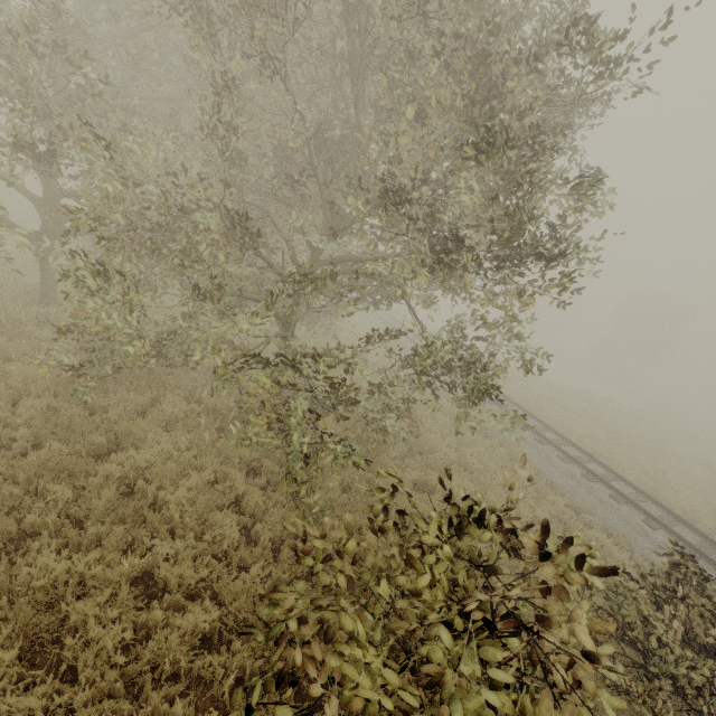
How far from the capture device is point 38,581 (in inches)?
162

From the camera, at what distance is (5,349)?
8.12m

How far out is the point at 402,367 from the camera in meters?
6.87

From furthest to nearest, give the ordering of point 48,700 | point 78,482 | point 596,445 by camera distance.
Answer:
point 596,445, point 78,482, point 48,700

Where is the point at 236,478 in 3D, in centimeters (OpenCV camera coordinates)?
(-227, 225, 669)

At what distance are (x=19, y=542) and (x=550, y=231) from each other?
8381mm

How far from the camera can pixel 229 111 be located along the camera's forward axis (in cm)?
817

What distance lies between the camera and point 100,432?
269 inches

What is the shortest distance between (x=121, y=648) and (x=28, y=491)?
305cm

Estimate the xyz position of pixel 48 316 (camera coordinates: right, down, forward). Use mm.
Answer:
(-8850, -1200, 10242)

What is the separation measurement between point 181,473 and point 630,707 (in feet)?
26.9

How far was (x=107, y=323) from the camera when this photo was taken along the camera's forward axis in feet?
16.1

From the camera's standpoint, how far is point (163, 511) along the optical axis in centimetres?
577

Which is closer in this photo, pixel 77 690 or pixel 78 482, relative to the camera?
pixel 77 690

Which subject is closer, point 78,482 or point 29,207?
point 78,482

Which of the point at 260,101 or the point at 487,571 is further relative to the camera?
the point at 260,101

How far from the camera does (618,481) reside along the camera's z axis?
1296cm

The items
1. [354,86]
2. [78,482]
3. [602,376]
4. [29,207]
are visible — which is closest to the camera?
[78,482]

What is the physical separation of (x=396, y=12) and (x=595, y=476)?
13807mm

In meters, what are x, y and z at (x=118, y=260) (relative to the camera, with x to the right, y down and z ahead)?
(-4.03, -1.65, 6.02)
